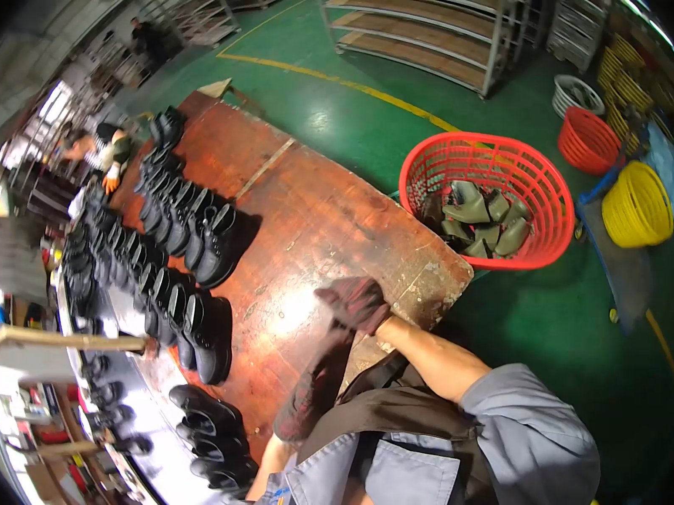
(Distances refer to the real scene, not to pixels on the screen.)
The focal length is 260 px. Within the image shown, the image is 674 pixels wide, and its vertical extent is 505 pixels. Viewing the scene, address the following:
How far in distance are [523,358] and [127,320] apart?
2078 millimetres

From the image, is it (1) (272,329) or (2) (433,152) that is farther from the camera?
(2) (433,152)

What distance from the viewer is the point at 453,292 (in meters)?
0.63

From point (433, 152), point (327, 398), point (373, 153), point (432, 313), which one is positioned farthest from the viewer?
point (373, 153)

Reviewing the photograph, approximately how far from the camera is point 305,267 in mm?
747

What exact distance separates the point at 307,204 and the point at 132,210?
1034mm

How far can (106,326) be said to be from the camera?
1024 millimetres

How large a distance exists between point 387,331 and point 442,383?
0.12 m

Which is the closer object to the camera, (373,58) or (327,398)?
(327,398)

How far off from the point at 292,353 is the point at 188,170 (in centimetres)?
91.5

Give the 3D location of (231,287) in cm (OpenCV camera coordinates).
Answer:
(-34.2, 11.1, 78.6)

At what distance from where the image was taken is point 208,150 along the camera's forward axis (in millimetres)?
1004

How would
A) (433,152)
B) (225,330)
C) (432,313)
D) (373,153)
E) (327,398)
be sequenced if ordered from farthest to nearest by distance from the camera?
1. (373,153)
2. (433,152)
3. (225,330)
4. (432,313)
5. (327,398)

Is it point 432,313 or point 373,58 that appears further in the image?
point 373,58

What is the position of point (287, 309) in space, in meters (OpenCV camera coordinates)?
(-0.141, 0.163, 0.726)

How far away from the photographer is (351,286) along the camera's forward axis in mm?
407

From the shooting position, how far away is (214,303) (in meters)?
0.70

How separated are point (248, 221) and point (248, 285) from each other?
0.20 metres

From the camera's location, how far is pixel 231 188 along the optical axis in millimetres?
899

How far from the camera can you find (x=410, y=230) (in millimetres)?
707

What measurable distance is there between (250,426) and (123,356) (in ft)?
2.56

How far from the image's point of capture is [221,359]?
0.69m

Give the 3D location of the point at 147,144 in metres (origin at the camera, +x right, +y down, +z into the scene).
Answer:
(-1.155, -0.664, 1.174)
